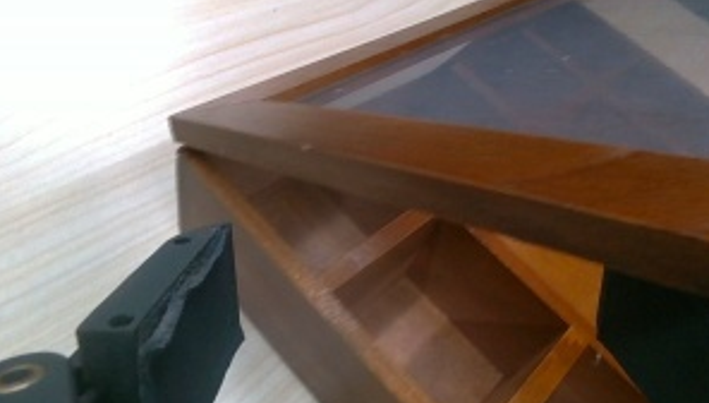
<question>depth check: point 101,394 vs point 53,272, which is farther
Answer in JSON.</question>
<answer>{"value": "point 53,272"}</answer>
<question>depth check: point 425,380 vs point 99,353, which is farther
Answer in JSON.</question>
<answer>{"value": "point 425,380"}</answer>
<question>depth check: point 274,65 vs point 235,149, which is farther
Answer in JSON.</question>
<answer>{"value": "point 274,65"}</answer>
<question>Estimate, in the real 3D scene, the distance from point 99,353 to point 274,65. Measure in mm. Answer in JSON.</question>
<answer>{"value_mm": 242}</answer>
